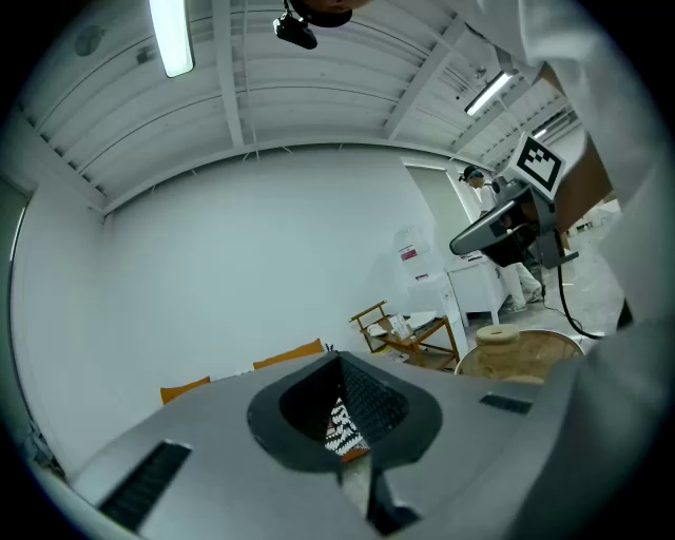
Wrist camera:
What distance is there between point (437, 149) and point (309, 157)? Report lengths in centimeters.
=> 276.5
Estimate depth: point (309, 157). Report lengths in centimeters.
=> 179.4
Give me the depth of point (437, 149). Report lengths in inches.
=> 98.6
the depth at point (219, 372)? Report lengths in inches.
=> 41.5
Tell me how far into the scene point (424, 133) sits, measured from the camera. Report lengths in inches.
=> 87.4
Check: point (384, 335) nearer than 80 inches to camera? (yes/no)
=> yes
